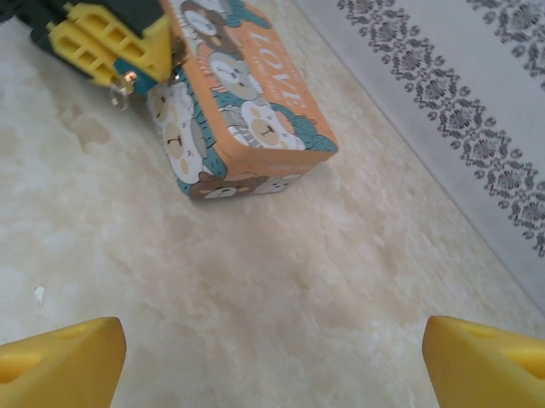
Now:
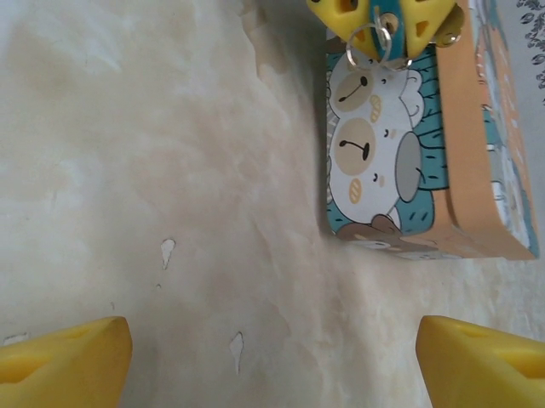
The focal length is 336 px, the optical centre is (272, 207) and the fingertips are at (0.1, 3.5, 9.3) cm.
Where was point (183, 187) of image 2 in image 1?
[42, 249]
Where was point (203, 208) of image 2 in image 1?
[62, 257]
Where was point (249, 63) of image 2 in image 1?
[74, 147]
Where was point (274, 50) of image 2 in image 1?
[95, 129]
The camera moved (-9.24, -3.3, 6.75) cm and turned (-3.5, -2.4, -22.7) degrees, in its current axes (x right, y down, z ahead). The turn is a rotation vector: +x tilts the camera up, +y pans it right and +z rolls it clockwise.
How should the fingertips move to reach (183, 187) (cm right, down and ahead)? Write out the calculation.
Match in image 1: (42, 249)
Lens distortion: small
With the camera's turn undone = (42, 249) rotated by (3.5, 2.4, 22.7) degrees = (67, 141)
Shift in x = 67 - 183 = -116 px
Pixels from centre = 67 - 272 = -205 px
Depth = (focal length * move right - pixels from centre * move ahead) / shift = (336 * (-9.24) - (-205) * 6.75) / (-116) = (-3104.64 - (-1383.75)) / (-116) = -1720.89 / (-116) = 14.8 cm
Right of the camera = (x - centre x) * depth / focal length = (183 - 272) * 14.8 / 336 = -3.9 cm
Down from the camera = (y - centre y) * depth / focal length = (187 - 207) * 14.8 / 336 = -0.9 cm
Offset = (right, down, depth) - fingertips = (-3.9, -0.9, 14.8) - (0.1, 3.5, 9.3) = (-4.0, -4.4, 5.5) cm
Would closing now pinch that exact spot? no
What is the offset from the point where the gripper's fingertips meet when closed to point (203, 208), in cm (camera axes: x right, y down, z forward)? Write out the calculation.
Match in image 1: (62, 257)
Lens distortion: small
With the camera's turn undone = (62, 257) rotated by (3.5, 2.4, 22.7) degrees = (82, 156)
Shift in x = 82 - 203 = -121 px
Pixels from centre = 82 - 272 = -190 px
Depth = (focal length * move right - pixels from centre * move ahead) / shift = (336 * (-9.24) - (-190) * 6.75) / (-121) = (-3104.64 - (-1282.5)) / (-121) = -1822.14 / (-121) = 15.1 cm
Right of the camera = (x - centre x) * depth / focal length = (203 - 272) * 15.1 / 336 = -3.1 cm
Down from the camera = (y - centre y) * depth / focal length = (208 - 207) * 15.1 / 336 = 0.0 cm
Offset = (right, down, depth) - fingertips = (-3.1, 0.0, 15.1) - (0.1, 3.5, 9.3) = (-3.2, -3.5, 5.8) cm
Would closing now pinch that exact spot? no
